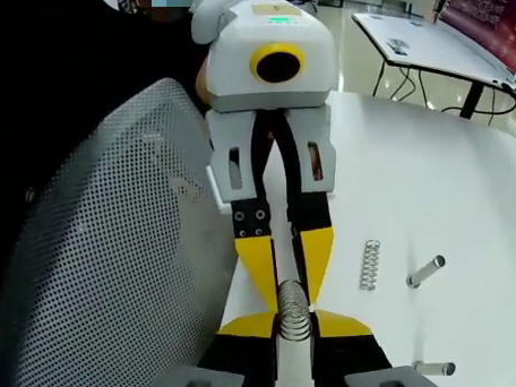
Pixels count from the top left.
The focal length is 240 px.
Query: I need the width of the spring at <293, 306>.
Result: 1.6 cm.
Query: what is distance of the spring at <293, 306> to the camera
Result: 12.1 cm.
